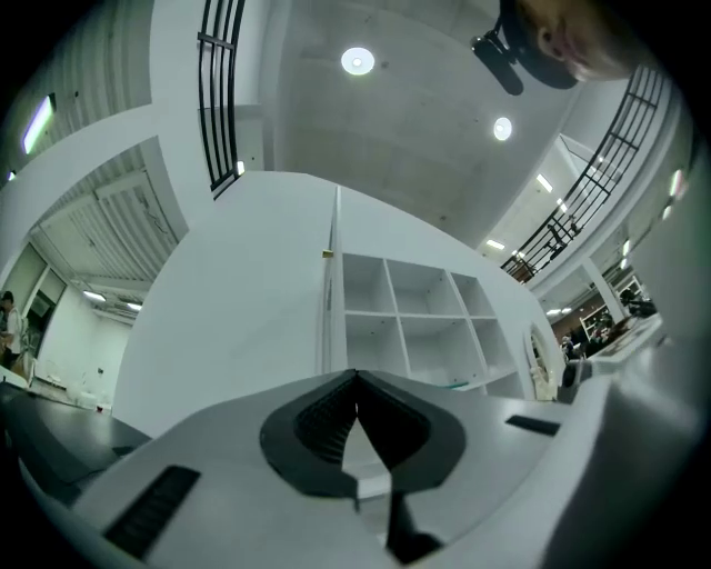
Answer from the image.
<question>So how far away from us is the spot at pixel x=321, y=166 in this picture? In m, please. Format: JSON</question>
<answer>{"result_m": 4.08}</answer>
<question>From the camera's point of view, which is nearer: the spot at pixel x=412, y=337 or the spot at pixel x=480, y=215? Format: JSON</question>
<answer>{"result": "spot at pixel x=412, y=337"}</answer>
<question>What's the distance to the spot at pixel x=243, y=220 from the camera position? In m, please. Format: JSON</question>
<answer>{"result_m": 1.19}</answer>
